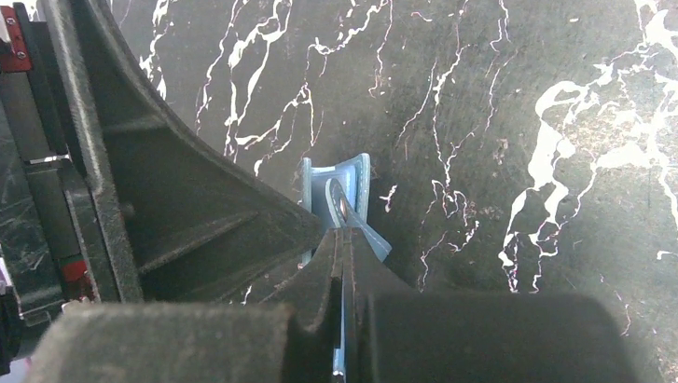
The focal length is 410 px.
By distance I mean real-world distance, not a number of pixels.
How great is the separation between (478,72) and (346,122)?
81 millimetres

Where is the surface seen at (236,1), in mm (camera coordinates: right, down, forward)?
(-75, -140, 297)

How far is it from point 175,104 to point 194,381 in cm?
33.6

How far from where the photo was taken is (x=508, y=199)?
0.195 m

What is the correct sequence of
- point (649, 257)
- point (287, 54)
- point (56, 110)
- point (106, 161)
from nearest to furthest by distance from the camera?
point (106, 161) < point (56, 110) < point (649, 257) < point (287, 54)

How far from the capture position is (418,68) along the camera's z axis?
22.1 centimetres

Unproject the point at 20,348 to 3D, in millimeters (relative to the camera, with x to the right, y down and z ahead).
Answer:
(-253, 125, 328)

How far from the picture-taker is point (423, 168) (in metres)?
0.218

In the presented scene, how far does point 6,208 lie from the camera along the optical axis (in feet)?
0.353

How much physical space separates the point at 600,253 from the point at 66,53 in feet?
0.670

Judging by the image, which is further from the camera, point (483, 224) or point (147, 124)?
point (483, 224)

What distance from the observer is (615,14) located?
0.173m

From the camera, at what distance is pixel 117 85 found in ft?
0.351

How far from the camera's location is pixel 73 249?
0.402 feet

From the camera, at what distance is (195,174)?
13.1cm

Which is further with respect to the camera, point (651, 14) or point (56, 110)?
point (651, 14)

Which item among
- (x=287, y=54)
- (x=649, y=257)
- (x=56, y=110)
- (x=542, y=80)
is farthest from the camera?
(x=287, y=54)

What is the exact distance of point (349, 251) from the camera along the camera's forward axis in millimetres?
114

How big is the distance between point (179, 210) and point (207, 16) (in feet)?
0.776

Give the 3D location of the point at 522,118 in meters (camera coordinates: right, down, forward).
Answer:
(0.089, -0.035, 0.192)

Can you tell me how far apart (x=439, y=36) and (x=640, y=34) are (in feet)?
0.297

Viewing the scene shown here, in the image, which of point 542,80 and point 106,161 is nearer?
point 106,161

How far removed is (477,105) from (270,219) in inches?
4.79
